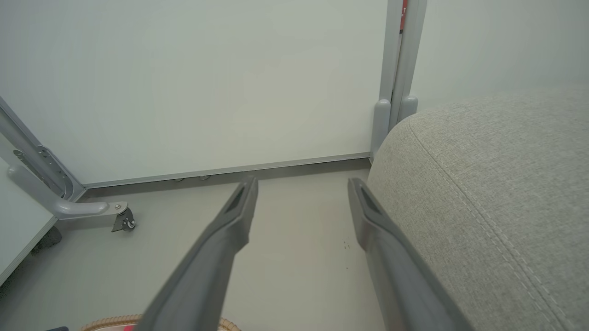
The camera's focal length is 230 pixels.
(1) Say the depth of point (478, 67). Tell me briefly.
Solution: Along the camera's viewing axis, point (478, 67) is 20.3 inches out.
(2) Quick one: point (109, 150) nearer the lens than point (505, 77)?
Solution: no
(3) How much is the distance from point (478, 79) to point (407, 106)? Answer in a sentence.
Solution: In the real scene, point (478, 79) and point (407, 106) are separated by 6.9 inches, point to point.
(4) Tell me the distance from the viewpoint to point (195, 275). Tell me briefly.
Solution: Point (195, 275) lies at roughly 2.5 inches from the camera.
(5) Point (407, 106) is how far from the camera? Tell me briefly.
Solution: The depth of point (407, 106) is 22.3 inches.
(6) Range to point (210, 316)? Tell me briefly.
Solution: In camera coordinates, point (210, 316) has a depth of 2.4 inches.
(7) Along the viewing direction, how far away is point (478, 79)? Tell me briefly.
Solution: Judging by eye, point (478, 79) is 21.0 inches from the camera.
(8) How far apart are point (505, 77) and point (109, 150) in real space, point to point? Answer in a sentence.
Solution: Taking depth into account, point (505, 77) and point (109, 150) are 41.8 inches apart.
